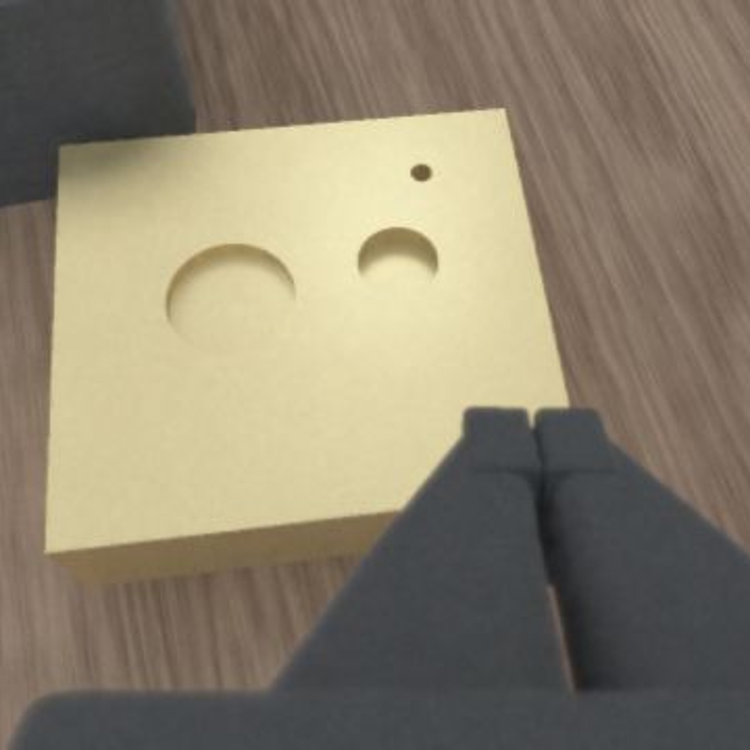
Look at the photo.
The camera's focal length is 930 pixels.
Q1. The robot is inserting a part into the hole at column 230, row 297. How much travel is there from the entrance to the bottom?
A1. 0.004 meters

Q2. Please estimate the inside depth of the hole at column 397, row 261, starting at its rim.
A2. 0.006 meters

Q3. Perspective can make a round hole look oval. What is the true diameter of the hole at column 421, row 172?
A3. 0.005 meters

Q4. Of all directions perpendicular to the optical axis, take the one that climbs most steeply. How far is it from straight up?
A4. 65 degrees

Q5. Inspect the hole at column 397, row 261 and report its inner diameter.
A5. 0.019 meters

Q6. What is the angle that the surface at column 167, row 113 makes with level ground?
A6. 90 degrees

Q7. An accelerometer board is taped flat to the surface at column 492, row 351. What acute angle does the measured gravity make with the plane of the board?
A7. 90 degrees

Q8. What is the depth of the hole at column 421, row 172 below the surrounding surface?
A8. 0.006 meters

